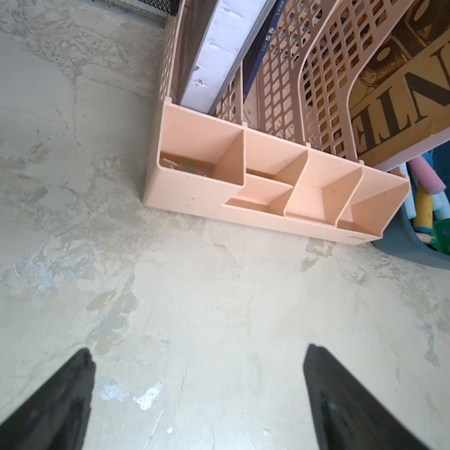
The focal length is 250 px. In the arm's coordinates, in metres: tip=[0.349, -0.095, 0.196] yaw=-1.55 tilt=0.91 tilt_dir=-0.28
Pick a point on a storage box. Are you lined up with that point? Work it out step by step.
Storage box: pixel (401, 242)
Going straight down, the gripper lands at: (139, 341)
Offset right in the picture ≈ 0.340 m
Offset up in the picture ≈ 0.115 m
Picture right, in the arm's axes = (cos(yaw), sin(yaw)) = (cos(-1.55), sin(-1.55)) = (0.021, -1.000)
Picture up, in the arm's axes = (-sin(yaw), cos(yaw)) = (1.000, 0.021)
Move = offset right · picture right + offset up · picture up = 0.340 · (0.021, -1.000) + 0.115 · (1.000, 0.021) = (0.122, -0.338) m
Goal = tip + move = (0.349, -0.095) + (0.122, -0.338) = (0.471, -0.433) m
Length of the move = √(0.122² + (-0.338)²) = 0.359 m
Lined up (within 0.02 m)? 0.359 ≥ 0.02, so no
